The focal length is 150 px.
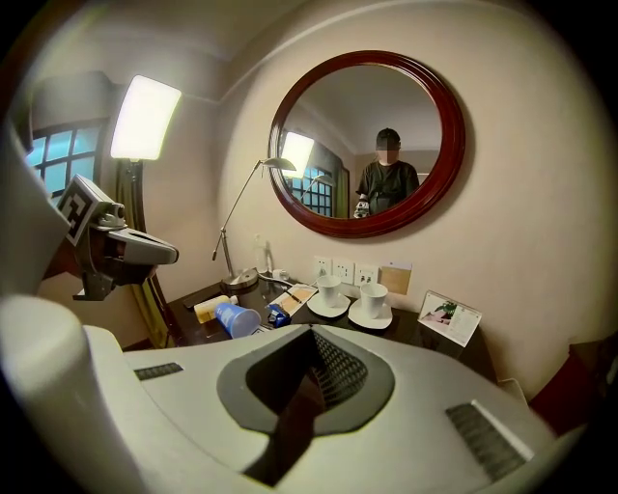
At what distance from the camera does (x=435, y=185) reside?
1.046 ft

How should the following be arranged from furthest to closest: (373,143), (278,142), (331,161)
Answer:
1. (278,142)
2. (331,161)
3. (373,143)

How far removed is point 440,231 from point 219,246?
1.45 meters

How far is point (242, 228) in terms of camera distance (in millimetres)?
920

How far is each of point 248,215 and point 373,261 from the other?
2.452 ft

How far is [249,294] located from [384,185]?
0.67 metres

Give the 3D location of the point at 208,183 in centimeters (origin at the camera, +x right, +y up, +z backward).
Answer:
(-85.3, 54.6, -102.4)

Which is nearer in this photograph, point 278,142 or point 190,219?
point 278,142

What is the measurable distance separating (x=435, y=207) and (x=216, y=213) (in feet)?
4.69

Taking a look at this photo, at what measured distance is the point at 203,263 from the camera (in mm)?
1082

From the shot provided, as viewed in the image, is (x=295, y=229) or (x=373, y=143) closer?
(x=373, y=143)

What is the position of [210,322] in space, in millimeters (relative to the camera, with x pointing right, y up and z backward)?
(-333, -251, -407)

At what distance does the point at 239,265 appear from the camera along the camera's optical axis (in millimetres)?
1049

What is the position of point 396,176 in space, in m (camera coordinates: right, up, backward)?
(0.269, 0.226, -0.387)

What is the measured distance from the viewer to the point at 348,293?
1.891ft

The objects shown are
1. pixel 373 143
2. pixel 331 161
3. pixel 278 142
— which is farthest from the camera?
pixel 278 142

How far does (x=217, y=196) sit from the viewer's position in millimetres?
1068

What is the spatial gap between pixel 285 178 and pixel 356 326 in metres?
0.66

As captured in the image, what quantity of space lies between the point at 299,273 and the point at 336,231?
0.972ft

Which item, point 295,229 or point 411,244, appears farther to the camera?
point 295,229

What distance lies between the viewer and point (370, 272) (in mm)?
505

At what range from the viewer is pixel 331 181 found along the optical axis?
0.52 meters

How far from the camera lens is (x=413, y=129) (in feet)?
1.04
